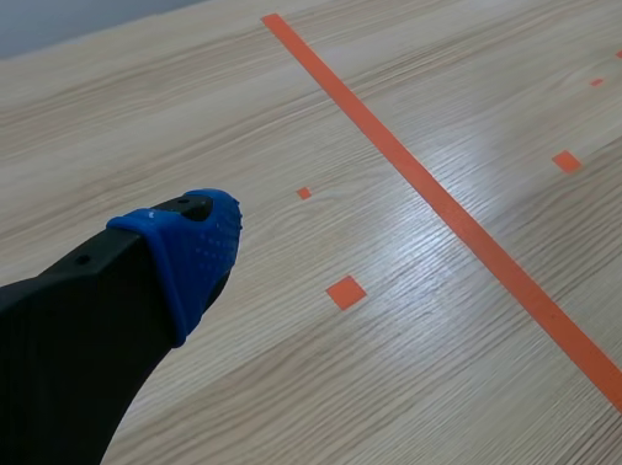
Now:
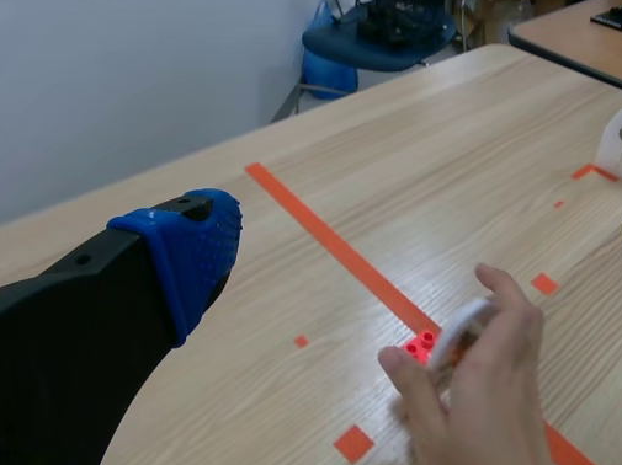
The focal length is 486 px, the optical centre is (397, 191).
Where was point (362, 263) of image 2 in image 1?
[375, 124]
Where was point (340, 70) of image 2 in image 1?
out of view
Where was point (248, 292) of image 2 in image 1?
[254, 141]
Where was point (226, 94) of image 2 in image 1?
out of view
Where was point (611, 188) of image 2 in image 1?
out of view
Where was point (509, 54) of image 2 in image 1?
out of view
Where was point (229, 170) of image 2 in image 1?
[245, 19]
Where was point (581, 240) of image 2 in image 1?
[616, 121]
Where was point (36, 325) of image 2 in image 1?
on the gripper
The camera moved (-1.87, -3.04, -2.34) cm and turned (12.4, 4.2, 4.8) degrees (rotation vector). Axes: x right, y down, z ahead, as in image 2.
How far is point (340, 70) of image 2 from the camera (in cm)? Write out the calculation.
Same point in image 1: out of view, so can't triangulate
Depth by eye ~ 183.1 cm
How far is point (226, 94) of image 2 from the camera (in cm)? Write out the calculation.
Same point in image 1: out of view, so can't triangulate
Depth by eye ~ 141.6 cm
